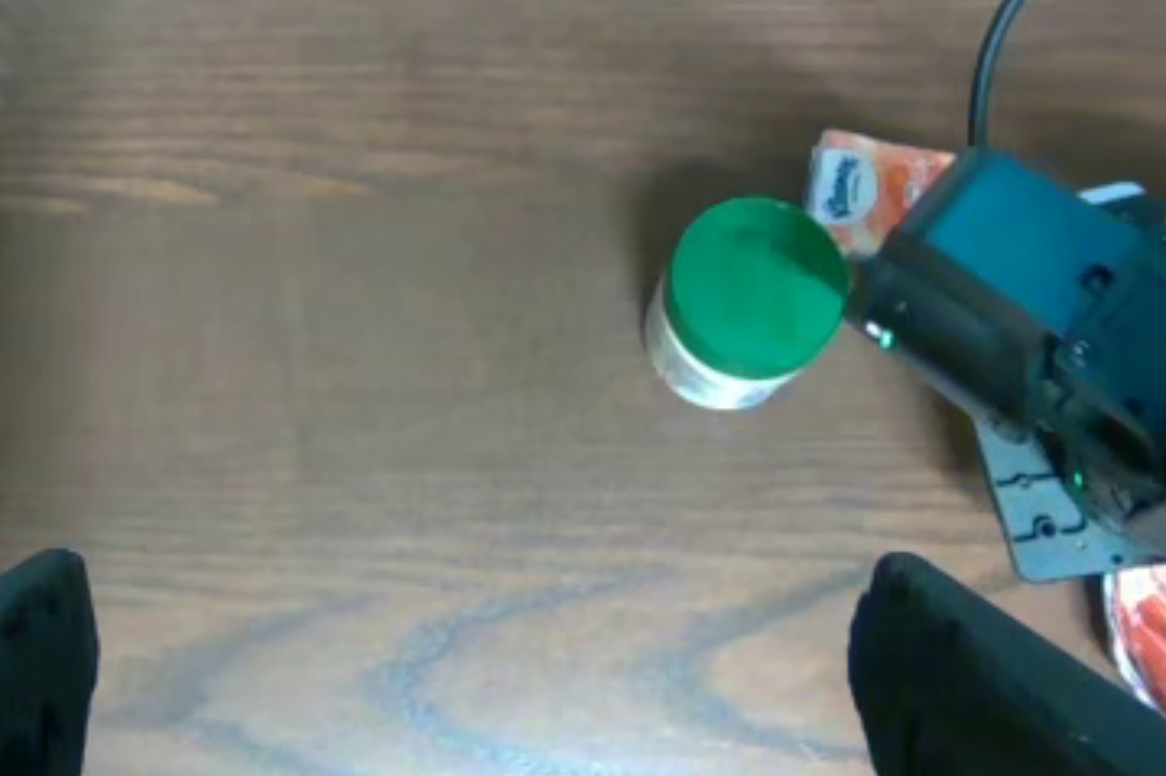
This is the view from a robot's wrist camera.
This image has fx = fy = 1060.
Hey, can you tell me if the green-lidded jar is wider than 0.12 m? Return JSON. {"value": false}
quick one: in the image, would the green-lidded jar go down or up to get to the orange packet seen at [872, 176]? Return JSON. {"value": "up"}
To be centred horizontally in the shot, must the orange packet move to the right or to the left? Return JSON. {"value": "left"}
